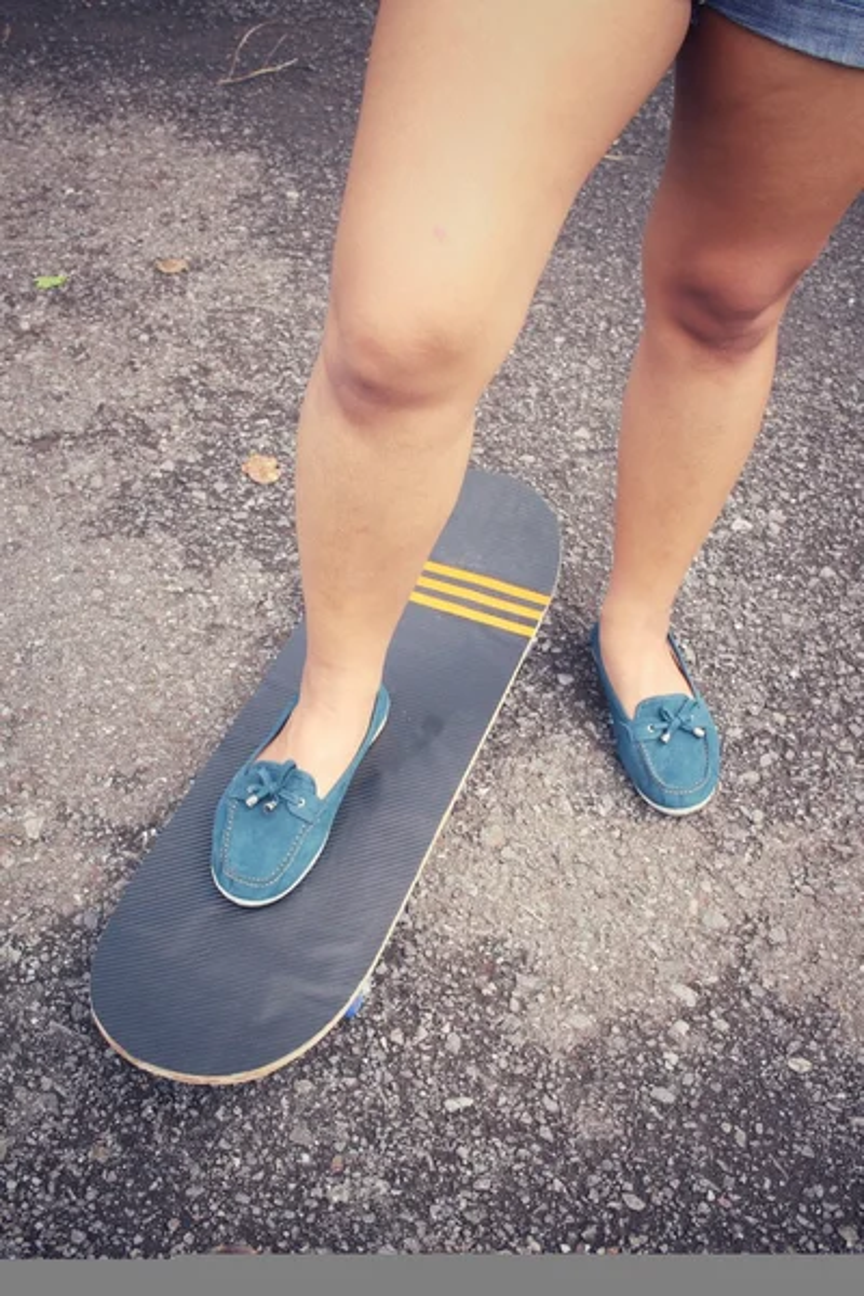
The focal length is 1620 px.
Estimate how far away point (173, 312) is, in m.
2.120
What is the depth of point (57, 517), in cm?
181.5
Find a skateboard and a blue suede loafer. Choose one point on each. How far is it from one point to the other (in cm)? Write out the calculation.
Skateboard: pixel (376, 841), depth ≈ 149.6 cm
Blue suede loafer: pixel (277, 821), depth ≈ 144.9 cm
Offset across the image ≈ 9.0 cm
Depth offset = 149.6 − 144.9 = 4.7 cm
Total distance = √(offset across the image² + depth offset²) = √(9.0² + 4.7²) = 10.2 cm
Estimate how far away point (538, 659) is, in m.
1.725
